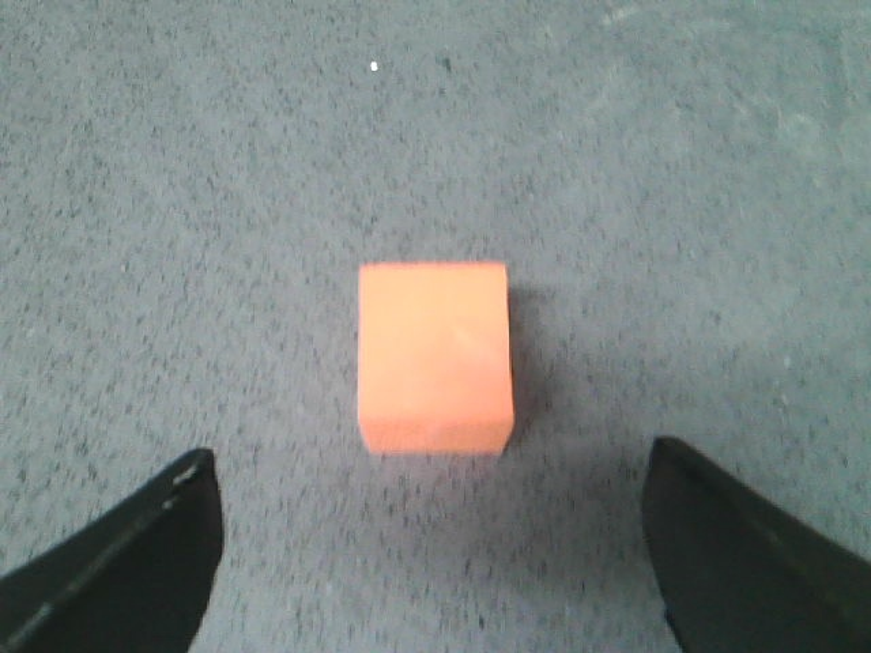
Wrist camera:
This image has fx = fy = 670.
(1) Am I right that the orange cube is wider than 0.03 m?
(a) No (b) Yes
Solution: b
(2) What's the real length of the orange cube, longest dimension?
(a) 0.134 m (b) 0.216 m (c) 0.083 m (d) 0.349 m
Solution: c
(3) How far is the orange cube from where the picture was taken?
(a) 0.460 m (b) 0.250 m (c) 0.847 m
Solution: b
